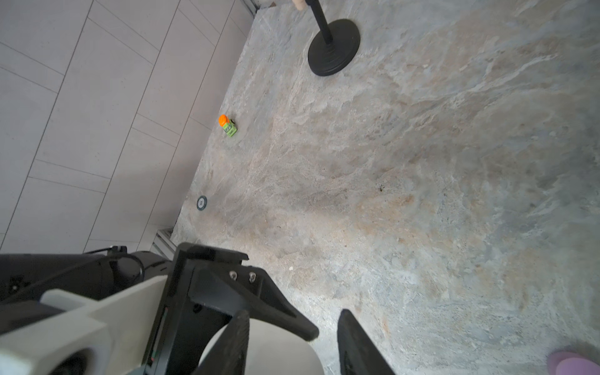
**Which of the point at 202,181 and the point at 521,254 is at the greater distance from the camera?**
Checking the point at 202,181 against the point at 521,254, the farther from the camera turns out to be the point at 202,181.

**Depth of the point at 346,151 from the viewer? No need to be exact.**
Along the camera's viewing axis, the point at 346,151 is 405 mm out.

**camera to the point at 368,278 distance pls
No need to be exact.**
From the look of it, the point at 368,278 is 343 mm from the camera.

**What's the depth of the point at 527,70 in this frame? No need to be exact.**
The distance between the lens and the point at 527,70 is 290 mm.

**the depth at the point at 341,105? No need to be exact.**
Looking through the camera, the point at 341,105 is about 429 mm away.

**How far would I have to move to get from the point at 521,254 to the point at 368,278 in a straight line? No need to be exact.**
Between the point at 521,254 and the point at 368,278, the distance is 188 mm.

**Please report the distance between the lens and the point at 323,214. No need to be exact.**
The depth of the point at 323,214 is 404 mm.

